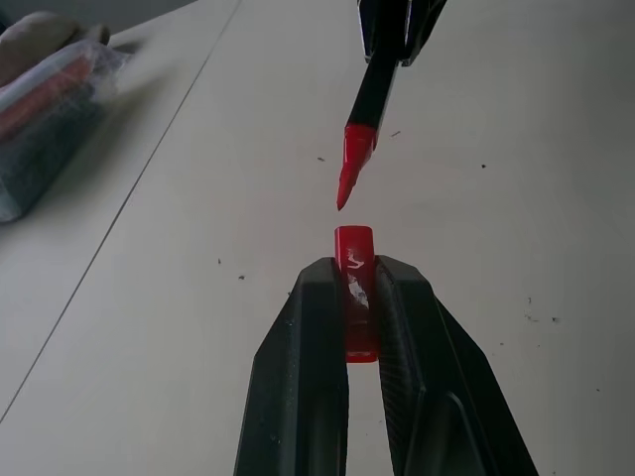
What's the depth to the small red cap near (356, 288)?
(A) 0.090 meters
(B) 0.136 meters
A
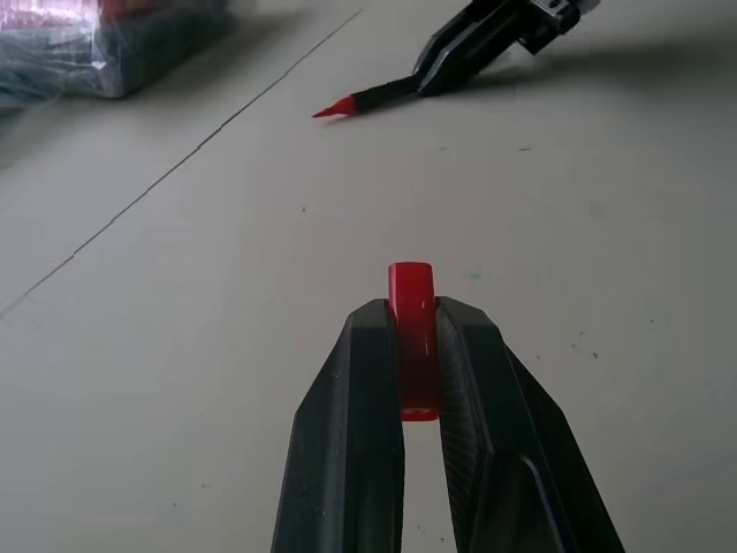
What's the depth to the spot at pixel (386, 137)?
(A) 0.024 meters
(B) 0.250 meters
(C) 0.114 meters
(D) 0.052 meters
B
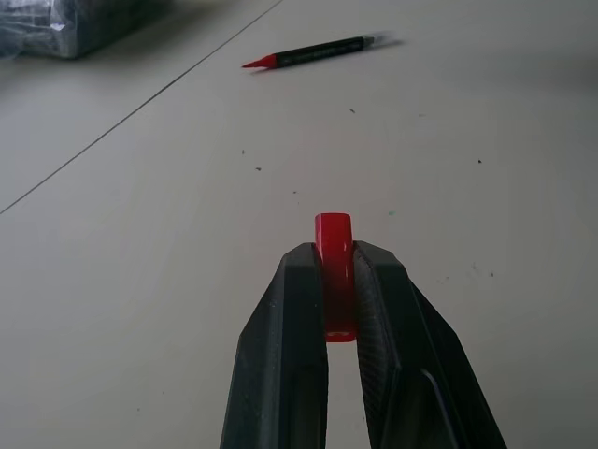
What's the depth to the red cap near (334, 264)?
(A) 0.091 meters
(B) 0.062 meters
A
